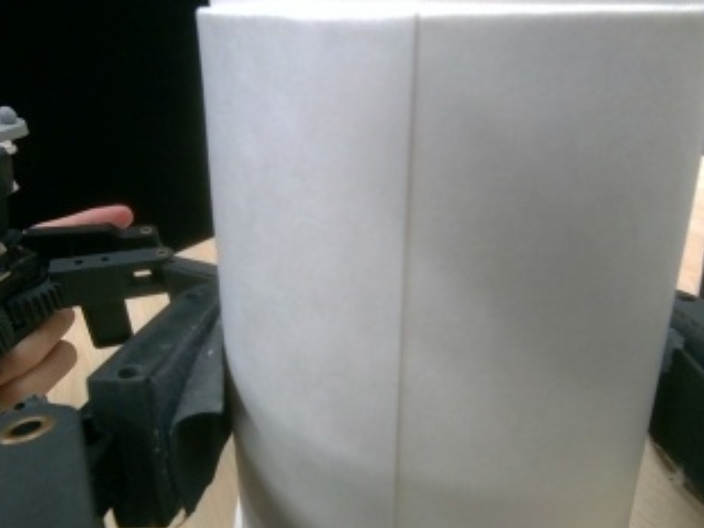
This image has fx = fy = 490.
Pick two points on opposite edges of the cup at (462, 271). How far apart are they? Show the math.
Physical size ≈ 5.9 cm
Endpoints: (220, 271), (675, 271)
Apparent size = 675 − 220 = 455 px
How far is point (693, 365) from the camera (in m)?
0.072
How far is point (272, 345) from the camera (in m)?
0.062
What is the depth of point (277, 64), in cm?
4.8
